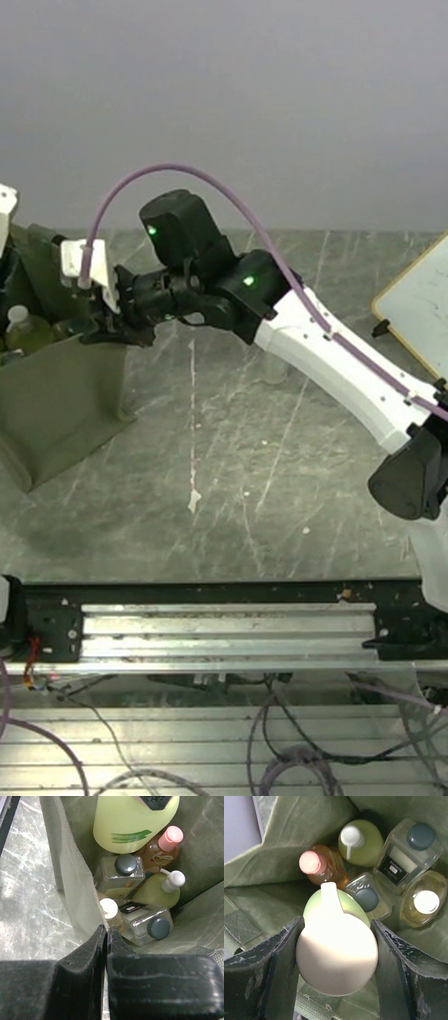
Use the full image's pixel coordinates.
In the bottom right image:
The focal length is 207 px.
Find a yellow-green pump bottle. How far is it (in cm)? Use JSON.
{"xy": [362, 841], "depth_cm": 31.5}
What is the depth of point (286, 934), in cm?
10.6
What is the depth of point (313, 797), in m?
0.23
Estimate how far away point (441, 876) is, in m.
0.30
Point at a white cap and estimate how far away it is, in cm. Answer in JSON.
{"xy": [426, 901], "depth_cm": 26.5}
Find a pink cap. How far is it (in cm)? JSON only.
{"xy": [322, 868], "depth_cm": 30.0}
